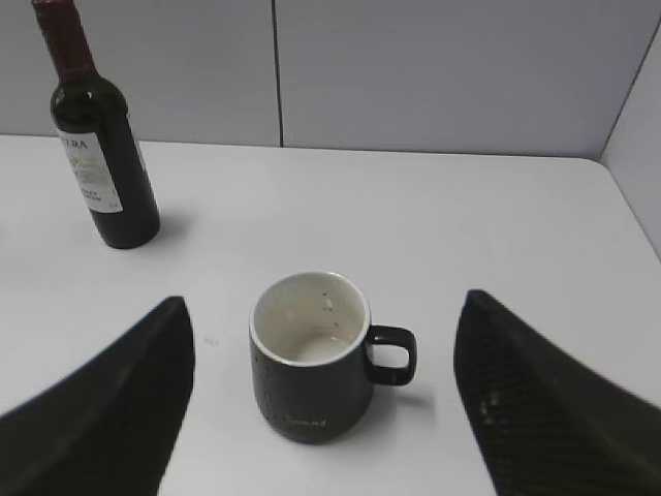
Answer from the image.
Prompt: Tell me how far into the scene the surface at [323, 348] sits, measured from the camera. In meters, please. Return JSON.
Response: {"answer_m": 0.398}

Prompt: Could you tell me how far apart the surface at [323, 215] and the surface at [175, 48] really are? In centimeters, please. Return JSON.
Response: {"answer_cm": 24.2}

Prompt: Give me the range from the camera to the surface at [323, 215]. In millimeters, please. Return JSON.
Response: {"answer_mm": 522}

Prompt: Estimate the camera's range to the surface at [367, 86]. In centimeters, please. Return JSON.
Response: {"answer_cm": 56.1}

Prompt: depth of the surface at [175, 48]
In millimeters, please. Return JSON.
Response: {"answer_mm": 547}

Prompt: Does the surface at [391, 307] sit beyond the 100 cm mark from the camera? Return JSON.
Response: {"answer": false}

